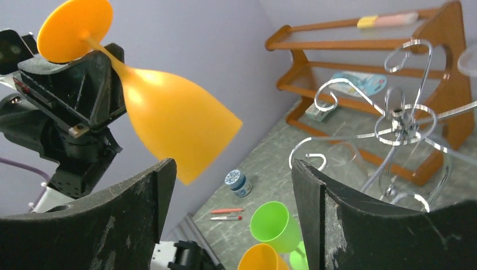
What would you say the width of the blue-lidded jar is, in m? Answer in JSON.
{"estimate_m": 0.059}
